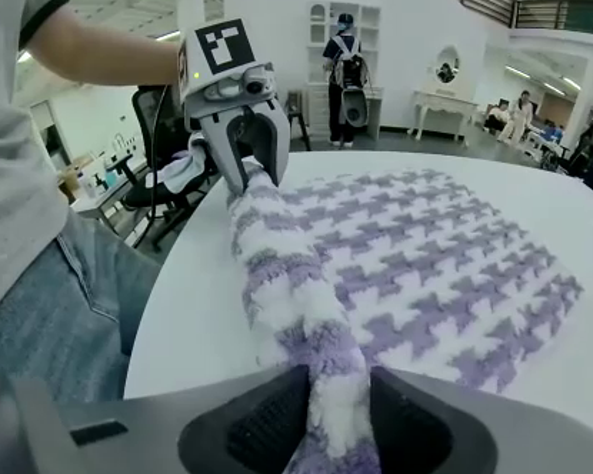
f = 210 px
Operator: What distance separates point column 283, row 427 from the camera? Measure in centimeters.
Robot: About 7.0 centimetres
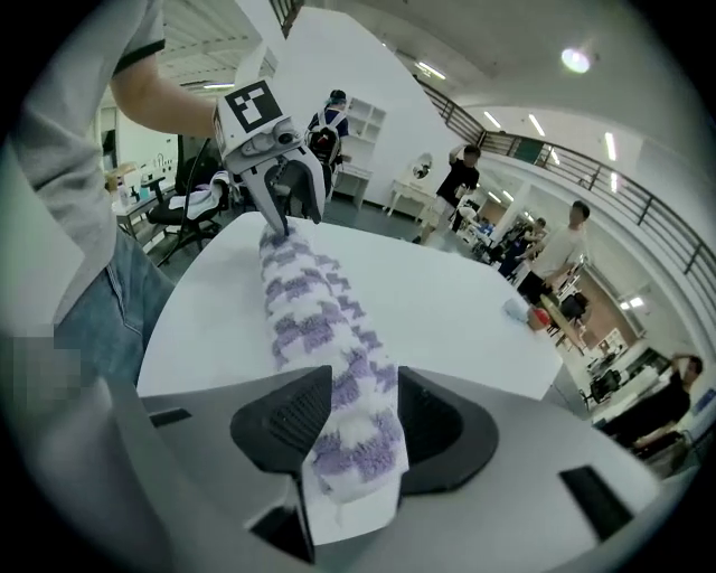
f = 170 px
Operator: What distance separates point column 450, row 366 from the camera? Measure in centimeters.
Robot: About 24.2 centimetres
